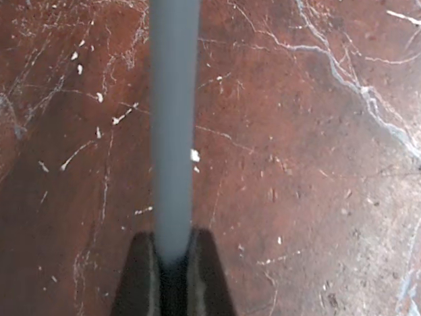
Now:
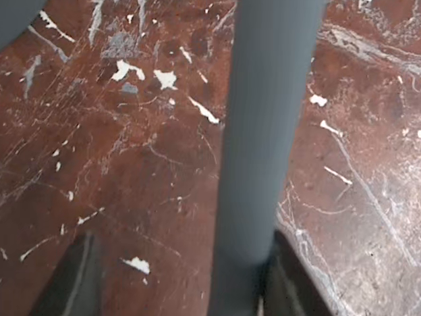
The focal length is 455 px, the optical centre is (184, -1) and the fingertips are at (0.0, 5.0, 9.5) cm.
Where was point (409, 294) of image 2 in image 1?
out of view
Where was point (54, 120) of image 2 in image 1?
[65, 21]
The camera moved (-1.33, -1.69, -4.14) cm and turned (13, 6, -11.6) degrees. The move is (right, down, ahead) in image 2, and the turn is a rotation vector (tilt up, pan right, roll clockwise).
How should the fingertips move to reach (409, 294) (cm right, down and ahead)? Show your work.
Match in image 1: out of view, so can't triangulate
Depth: about 21.5 cm
Right of the camera: about 10.6 cm
Down from the camera: about 13.0 cm
From the fingertips = (right, down, depth) - fingertips = (10.6, 13.0, 21.5) - (0.0, 5.0, 9.5) = (10.6, 8.0, 12.0) cm
Would closing now pinch that exact spot? no
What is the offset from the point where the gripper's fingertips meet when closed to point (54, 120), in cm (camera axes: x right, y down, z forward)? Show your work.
Match in image 1: (65, 21)
Lens distortion: small
Corrected for the turn = (65, 21) rotated by (-13, -6, 11.6) degrees = (-5, 98)
Parallax in x = -5 - 54 = -59 px
Pixels from centre = -5 - 184 = -189 px
Depth = (focal length * move right - pixels from centre * move ahead) / parallax = (455 * (-1.33) - (-189) * (-4.14)) / (-59) = (-605.15 - 782.46) / (-59) = -1387.61 / (-59) = 23.5 cm
Right of the camera: about -6.8 cm
Down from the camera: about 5.9 cm
From the fingertips = (right, down, depth) - fingertips = (-6.8, 5.9, 23.5) - (0.0, 5.0, 9.5) = (-6.8, 0.9, 14.0) cm
Would closing now pinch that exact spot? no
